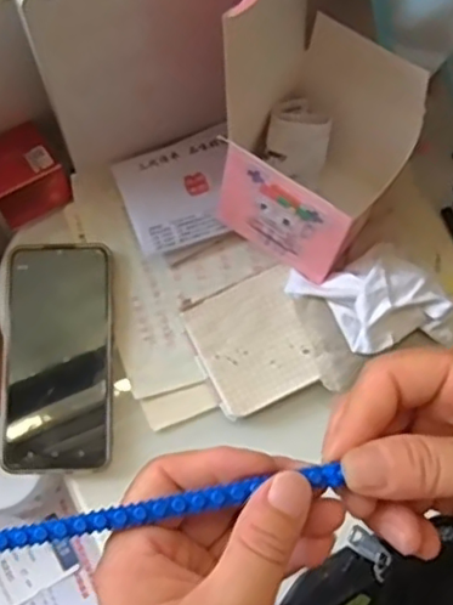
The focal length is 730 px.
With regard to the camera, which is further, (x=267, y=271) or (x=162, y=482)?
(x=267, y=271)

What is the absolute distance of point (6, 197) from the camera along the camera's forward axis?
522 mm

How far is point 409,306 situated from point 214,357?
0.443 ft

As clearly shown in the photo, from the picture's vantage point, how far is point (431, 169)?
0.572 metres

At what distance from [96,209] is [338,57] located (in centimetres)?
20.3

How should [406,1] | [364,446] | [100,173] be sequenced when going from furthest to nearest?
[100,173] → [406,1] → [364,446]

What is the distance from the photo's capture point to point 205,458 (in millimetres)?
262

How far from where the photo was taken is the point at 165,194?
0.538 metres

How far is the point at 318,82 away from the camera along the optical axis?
504 millimetres

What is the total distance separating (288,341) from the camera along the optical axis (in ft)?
1.690

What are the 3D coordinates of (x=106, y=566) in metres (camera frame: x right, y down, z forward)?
(-0.042, 0.092, 0.247)

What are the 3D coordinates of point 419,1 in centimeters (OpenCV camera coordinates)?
(10.7, -16.8, 42.3)

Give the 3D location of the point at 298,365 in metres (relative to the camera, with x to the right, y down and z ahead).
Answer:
(0.049, 0.044, 0.510)

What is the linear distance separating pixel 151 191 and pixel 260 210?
9.7cm

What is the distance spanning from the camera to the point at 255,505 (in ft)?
0.801

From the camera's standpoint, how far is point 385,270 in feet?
1.604

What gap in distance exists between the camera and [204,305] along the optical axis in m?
0.525

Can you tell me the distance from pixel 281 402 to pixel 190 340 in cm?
7.8

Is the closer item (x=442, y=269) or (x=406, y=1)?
(x=406, y=1)

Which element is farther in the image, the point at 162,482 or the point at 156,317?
the point at 156,317

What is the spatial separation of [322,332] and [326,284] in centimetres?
3.3

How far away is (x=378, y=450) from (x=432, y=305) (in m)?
0.251

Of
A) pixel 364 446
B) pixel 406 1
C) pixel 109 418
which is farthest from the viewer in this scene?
pixel 109 418
